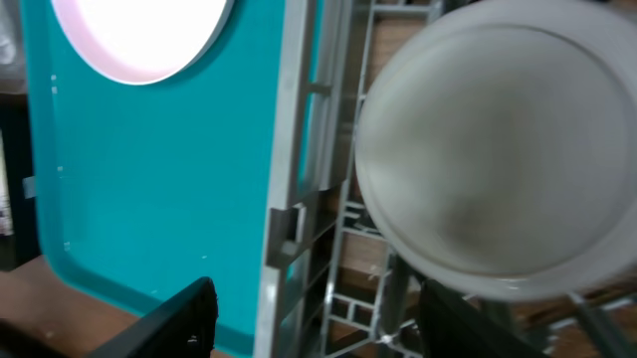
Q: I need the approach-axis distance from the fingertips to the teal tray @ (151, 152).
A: Roughly 20.7 cm ahead of the tips.
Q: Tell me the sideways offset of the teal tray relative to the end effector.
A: Around 15.3 cm left.
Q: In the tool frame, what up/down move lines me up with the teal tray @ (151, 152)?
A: The gripper should go 3.1 cm down.
